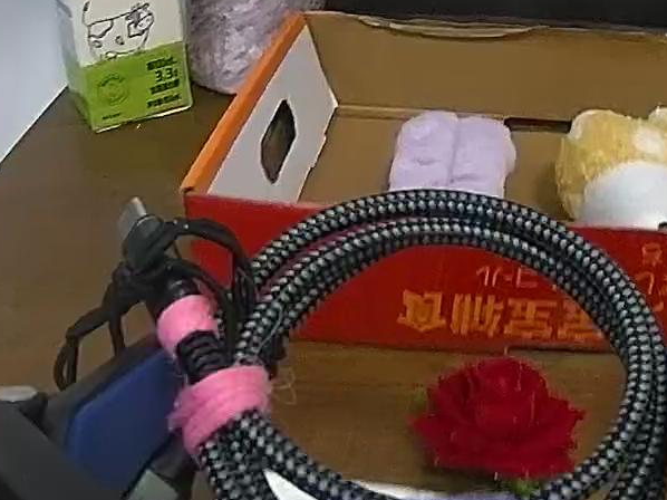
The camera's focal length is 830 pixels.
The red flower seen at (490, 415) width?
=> approx. 5.2 cm
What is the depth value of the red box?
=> approx. 47.8 cm
